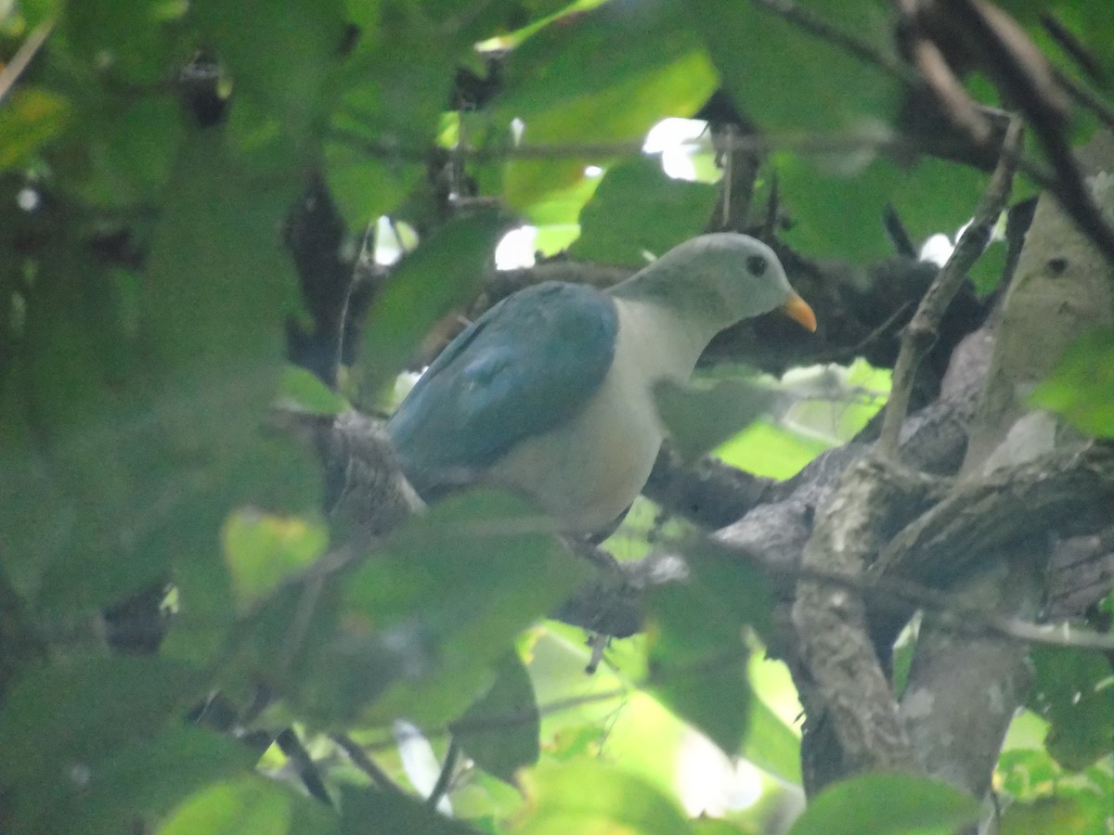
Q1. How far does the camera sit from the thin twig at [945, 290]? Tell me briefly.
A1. About 32.0 inches.

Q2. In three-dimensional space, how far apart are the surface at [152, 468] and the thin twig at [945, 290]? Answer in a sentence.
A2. They're about 16.4 inches apart.

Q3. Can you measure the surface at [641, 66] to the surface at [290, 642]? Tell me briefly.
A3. roughly 8.7 inches

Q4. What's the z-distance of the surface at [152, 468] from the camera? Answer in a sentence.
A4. Its depth is about 21.4 inches.

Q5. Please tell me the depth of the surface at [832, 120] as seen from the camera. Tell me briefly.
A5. Depth: 22.1 inches.

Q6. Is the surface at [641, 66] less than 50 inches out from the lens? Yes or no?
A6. yes

